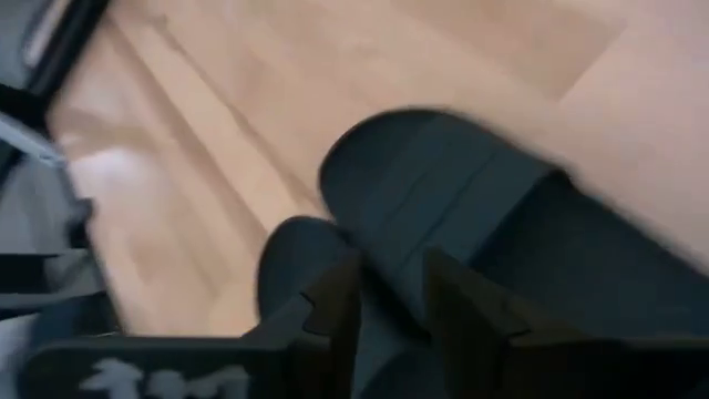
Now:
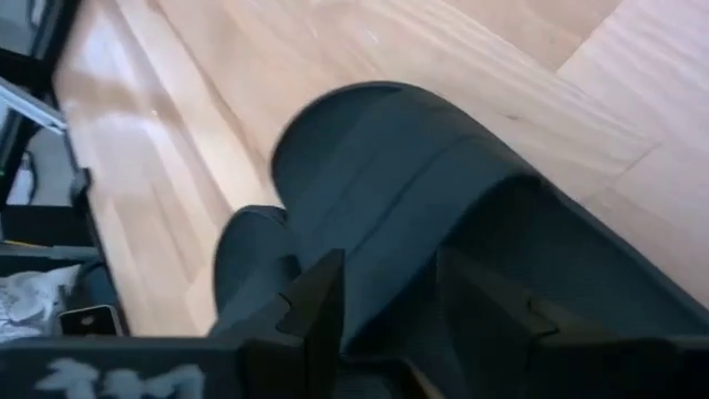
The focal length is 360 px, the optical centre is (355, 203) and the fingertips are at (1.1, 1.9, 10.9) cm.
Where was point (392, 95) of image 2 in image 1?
[439, 117]
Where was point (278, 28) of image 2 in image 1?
[309, 67]
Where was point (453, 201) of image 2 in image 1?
[501, 202]
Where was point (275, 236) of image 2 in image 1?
[324, 243]
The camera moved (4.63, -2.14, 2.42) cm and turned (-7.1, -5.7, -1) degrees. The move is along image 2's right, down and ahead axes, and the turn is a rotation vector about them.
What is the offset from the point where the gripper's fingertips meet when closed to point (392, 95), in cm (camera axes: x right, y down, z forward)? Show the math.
In image 1: (439, 117)
Lens distortion: small
Without the rotation = (439, 117) rotated by (7.1, 5.7, 1) degrees = (484, 67)
Shift in x = 484 - 392 = 92 px
Pixels from centre = 484 - 355 = 129 px
Depth = (focal length · move right - pixels from centre · move ahead) / shift = (360 · 4.63 - 129 · 2.42) / 92 = (1666.8 - 312.18) / 92 = 1354.62 / 92 = 14.7 cm
Right of the camera = (x - centre x) · depth / focal length = (392 - 355) · 14.7 / 360 = 1.5 cm
Down from the camera = (y - centre y) · depth / focal length = (95 - 203) · 14.7 / 360 = -4.4 cm
Offset = (right, down, depth) - fingertips = (1.5, -4.4, 14.7) - (1.1, 1.9, 10.9) = (0.4, -6.3, 3.8) cm
Is that point where the fingertips would close? no
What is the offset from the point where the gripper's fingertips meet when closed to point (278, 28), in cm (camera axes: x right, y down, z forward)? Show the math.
In image 1: (309, 67)
Lens distortion: small
Without the rotation = (309, 67) rotated by (7.1, 5.7, 1) degrees = (346, 14)
Shift in x = 346 - 278 = 68 px
Pixels from centre = 346 - 355 = -9 px
Depth = (focal length · move right - pixels from centre · move ahead) / shift = (360 · 4.63 - (-9) · 2.42) / 68 = (1666.8 - (-21.78)) / 68 = 1688.58 / 68 = 24.8 cm
Right of the camera = (x - centre x) · depth / focal length = (278 - 355) · 24.8 / 360 = -5.3 cm
Down from the camera = (y - centre y) · depth / focal length = (28 - 203) · 24.8 / 360 = -12.1 cm
Offset = (right, down, depth) - fingertips = (-5.3, -12.1, 24.8) - (1.1, 1.9, 10.9) = (-6.4, -14.0, 13.9) cm
Is that point where the fingertips would close? no
